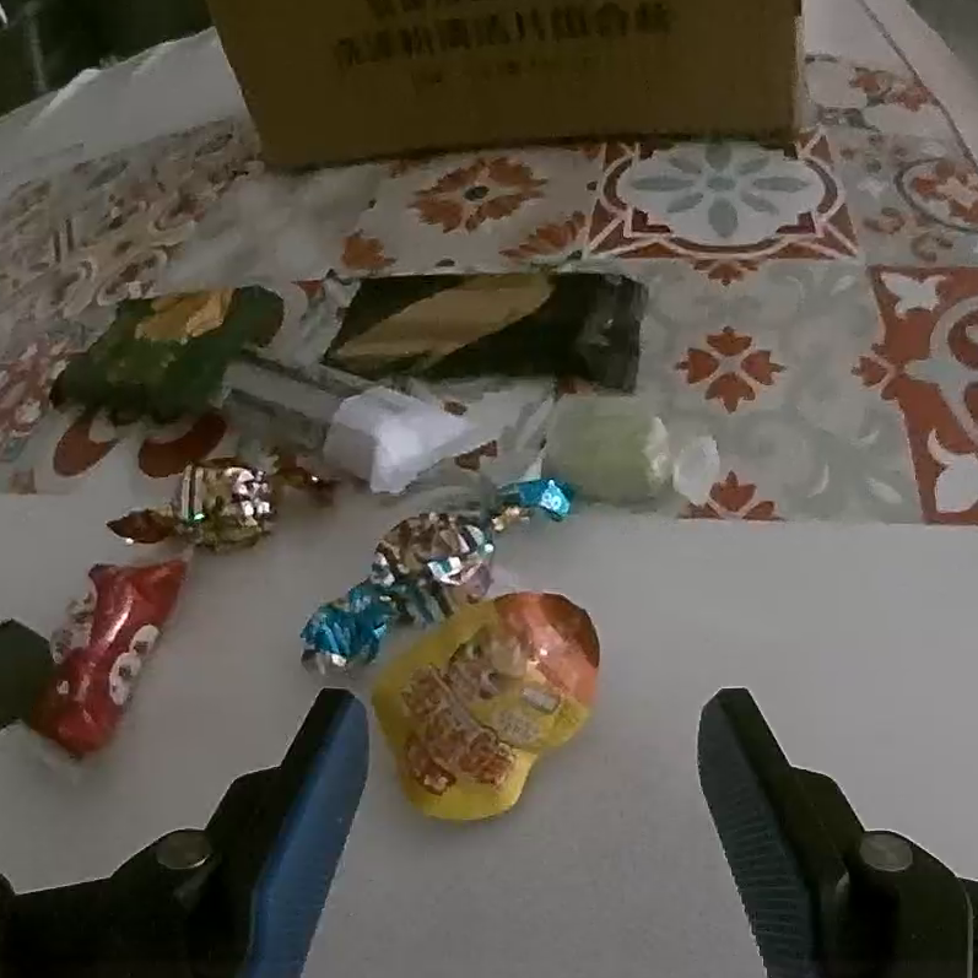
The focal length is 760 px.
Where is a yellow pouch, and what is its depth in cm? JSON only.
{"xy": [497, 682], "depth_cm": 13.1}
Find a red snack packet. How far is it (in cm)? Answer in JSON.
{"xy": [108, 632], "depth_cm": 15.3}
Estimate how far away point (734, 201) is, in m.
0.240
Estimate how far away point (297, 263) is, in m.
0.262
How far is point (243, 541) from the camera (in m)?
0.180
